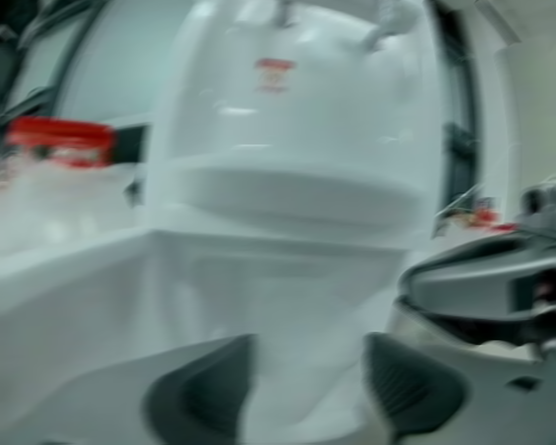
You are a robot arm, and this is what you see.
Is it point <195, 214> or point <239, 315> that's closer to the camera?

point <195, 214>

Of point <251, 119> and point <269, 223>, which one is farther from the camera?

point <251, 119>

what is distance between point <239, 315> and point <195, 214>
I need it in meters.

0.13

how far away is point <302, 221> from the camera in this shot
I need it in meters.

0.14

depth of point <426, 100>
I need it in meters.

0.15

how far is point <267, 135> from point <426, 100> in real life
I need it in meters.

0.19

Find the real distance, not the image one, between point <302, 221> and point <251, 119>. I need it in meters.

0.11

